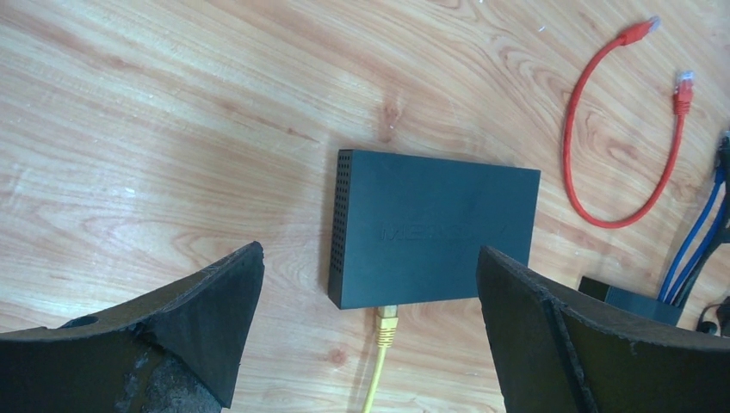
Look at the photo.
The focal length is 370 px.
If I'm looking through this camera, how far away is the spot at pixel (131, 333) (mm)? ~67 millimetres
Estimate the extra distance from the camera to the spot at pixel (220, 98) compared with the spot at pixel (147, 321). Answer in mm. ~135 millimetres
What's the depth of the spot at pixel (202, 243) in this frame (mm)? ~216 millimetres
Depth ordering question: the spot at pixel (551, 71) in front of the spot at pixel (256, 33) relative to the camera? No
